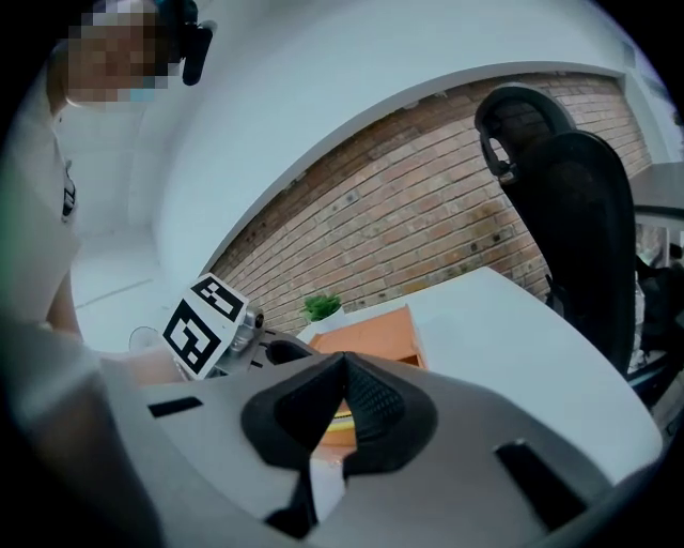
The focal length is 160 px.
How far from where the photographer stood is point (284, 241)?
2.943 ft

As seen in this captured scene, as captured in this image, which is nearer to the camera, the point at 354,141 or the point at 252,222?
the point at 354,141

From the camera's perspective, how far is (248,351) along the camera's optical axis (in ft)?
0.487

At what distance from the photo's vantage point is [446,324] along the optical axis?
32.1 cm

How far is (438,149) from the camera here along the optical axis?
0.507 metres

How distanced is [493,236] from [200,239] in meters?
1.885

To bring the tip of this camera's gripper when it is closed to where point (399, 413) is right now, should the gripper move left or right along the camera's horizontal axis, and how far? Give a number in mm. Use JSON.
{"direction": "right", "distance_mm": 29}

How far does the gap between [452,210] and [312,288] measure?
785 millimetres

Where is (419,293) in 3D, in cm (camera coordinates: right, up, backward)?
(26.6, -7.3, -53.8)

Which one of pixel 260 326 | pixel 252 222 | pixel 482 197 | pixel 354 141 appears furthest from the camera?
pixel 252 222

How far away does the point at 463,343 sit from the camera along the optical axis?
245 millimetres

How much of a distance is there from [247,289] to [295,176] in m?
0.924

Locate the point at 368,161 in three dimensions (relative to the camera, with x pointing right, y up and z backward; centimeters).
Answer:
(10.6, 49.1, -62.3)

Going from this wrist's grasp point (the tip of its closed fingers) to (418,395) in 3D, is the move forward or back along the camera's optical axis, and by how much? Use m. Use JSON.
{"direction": "back", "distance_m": 0.054}

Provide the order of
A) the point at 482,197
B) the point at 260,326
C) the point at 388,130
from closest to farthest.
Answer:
the point at 260,326 → the point at 482,197 → the point at 388,130

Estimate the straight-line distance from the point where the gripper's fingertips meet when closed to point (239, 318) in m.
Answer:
0.108

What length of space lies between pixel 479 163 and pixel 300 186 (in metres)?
0.828

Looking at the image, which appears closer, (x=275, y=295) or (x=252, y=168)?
(x=252, y=168)

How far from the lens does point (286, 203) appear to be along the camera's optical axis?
32.56 inches

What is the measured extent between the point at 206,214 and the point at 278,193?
0.656 m

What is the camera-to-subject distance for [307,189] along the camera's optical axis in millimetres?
762

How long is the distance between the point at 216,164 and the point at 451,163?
135.4cm

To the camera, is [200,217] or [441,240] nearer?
[441,240]

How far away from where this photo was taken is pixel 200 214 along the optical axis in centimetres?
98.9

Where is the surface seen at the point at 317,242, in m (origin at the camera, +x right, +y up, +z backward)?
(-0.135, 0.158, -0.818)

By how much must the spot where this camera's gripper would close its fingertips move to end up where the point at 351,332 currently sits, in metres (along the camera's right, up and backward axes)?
(0.023, -0.079, -0.242)

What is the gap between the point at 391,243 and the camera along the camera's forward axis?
0.683 meters
